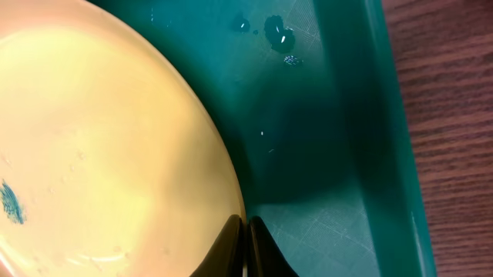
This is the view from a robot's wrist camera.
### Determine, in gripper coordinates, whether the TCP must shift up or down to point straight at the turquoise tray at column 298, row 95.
up

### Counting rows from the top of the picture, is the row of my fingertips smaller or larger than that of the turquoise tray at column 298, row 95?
larger

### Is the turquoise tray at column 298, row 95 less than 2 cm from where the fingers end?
nope

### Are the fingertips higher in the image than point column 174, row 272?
yep

